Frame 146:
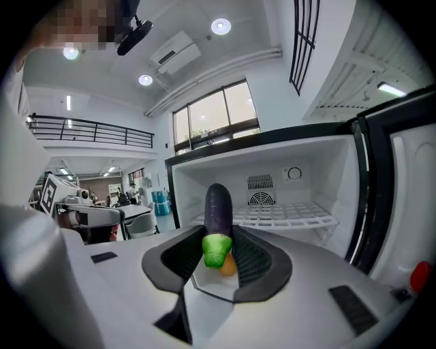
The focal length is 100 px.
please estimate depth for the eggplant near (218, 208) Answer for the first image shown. Approx. 0.12 m
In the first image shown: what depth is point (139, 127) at Approx. 3.70 m
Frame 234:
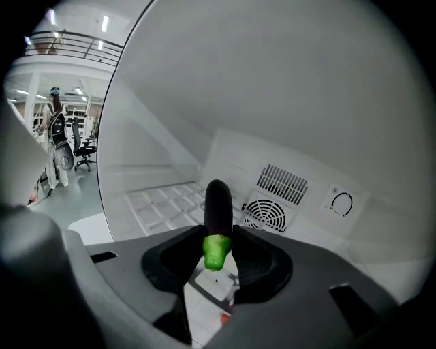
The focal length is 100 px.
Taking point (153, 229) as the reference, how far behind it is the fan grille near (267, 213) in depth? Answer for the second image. Approx. 0.08 m
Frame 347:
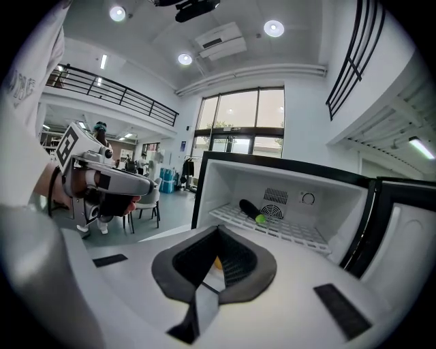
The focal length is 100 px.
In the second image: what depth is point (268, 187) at Approx. 0.18 m
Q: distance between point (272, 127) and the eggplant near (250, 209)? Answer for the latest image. Approx. 3.39 m
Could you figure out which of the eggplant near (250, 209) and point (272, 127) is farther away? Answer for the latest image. Point (272, 127)
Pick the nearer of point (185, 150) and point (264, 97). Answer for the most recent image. Point (264, 97)
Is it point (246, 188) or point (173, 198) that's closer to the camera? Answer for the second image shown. Point (173, 198)
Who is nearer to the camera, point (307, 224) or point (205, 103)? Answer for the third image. Point (307, 224)
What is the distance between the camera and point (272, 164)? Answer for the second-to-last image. Approx. 0.17 m
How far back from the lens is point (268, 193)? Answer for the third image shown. Approx. 0.37 m
